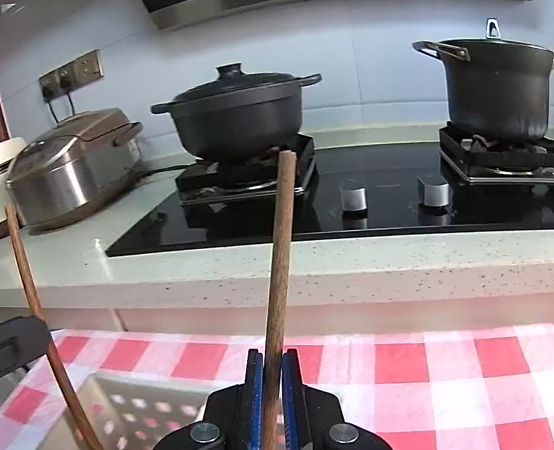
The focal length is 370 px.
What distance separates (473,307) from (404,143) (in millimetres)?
521

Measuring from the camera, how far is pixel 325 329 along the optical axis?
39.8 cm

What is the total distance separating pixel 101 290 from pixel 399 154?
0.586 meters

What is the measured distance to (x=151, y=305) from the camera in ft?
1.353

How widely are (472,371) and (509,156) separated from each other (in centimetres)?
34.4

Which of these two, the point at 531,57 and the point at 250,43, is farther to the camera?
the point at 250,43

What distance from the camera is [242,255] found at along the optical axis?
1.371 ft

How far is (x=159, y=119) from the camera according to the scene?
95.6 centimetres

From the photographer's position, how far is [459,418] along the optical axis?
0.863 feet

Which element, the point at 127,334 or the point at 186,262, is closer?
the point at 186,262

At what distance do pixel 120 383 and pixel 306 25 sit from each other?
85.5 cm

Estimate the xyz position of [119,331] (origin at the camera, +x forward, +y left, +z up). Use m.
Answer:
(0.479, 0.229, -0.149)

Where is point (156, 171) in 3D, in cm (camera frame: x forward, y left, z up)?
(94.7, 32.2, 15.1)

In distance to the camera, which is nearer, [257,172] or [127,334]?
[127,334]

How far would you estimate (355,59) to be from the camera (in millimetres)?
808

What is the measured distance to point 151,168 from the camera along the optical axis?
0.992 m

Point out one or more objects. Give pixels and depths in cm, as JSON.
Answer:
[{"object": "tabletop", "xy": [531, 403], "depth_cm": 25.1}]

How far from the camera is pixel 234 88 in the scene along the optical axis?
536 mm
